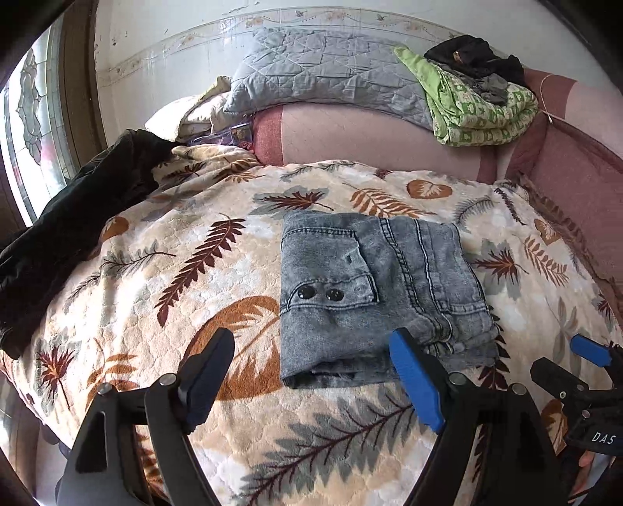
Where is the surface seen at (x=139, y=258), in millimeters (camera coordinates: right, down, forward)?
(-270, -14, 307)

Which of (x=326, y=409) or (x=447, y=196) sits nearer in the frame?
(x=326, y=409)

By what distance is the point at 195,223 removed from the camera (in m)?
0.375

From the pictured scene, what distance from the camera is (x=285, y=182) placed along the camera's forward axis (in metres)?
0.506

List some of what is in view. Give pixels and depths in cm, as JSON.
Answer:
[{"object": "pants", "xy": [374, 296], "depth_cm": 19.7}, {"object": "grey quilt", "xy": [323, 74], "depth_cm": 48.1}, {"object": "leaf blanket", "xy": [164, 273], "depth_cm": 28.7}, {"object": "green quilt", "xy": [479, 109], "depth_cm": 40.1}, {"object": "pink bolster", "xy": [370, 136], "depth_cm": 58.0}]

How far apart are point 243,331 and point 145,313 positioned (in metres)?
0.130

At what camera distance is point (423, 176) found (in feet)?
1.885

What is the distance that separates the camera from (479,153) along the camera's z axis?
0.552 meters

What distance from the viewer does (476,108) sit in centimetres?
40.0

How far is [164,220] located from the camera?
1.149 ft

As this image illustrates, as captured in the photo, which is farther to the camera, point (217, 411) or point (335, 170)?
point (335, 170)

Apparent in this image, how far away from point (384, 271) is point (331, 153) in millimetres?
509

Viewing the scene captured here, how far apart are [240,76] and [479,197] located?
0.732 meters

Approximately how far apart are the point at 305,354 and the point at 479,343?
173 millimetres

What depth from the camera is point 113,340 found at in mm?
197

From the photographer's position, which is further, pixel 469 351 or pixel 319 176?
pixel 319 176

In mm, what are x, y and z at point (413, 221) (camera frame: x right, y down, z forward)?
(130, -59, 280)

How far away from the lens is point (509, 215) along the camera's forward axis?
0.427m
